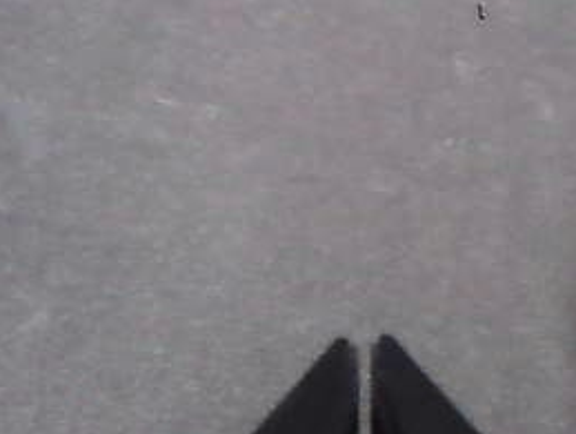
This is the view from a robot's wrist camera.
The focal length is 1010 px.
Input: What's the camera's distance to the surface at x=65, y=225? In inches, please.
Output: That's 12.7 in.
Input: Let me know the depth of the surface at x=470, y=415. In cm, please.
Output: Somewhere near 28.2 cm.
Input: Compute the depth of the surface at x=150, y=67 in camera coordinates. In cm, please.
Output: 39.8 cm from the camera.
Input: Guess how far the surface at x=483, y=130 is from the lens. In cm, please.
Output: It's 39.3 cm away.
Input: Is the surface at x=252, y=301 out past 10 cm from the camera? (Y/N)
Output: Y
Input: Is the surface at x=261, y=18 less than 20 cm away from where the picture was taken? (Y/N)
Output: N
